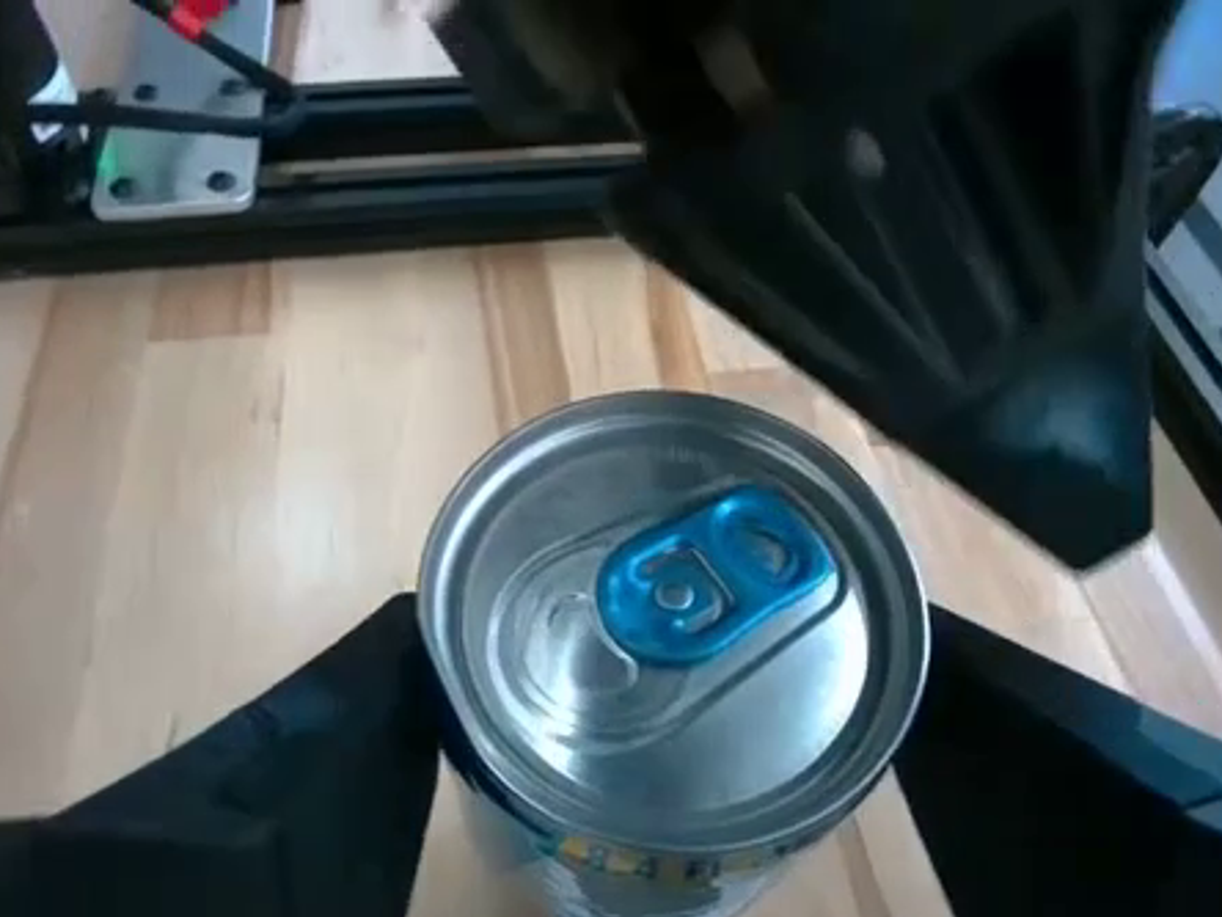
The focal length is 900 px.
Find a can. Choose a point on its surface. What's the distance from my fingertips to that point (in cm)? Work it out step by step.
Where the fingertips would meet: pixel (687, 644), depth ≈ 10.9 cm
Can: pixel (672, 604), depth ≈ 9.2 cm
Ahead = object depth - fingertip depth = 9.2 - 10.9 = -1.7 cm
Right of the fingertips ≈ -0.3 cm
Down from the fingertips ≈ -0.7 cm
Total distance = √(ahead² + right² + down²) = √((-1.7)² + (-0.3)² + (-0.7)²) = 1.9 cm
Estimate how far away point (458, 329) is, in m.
0.293
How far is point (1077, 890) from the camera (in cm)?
6.9
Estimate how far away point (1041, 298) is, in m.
0.092
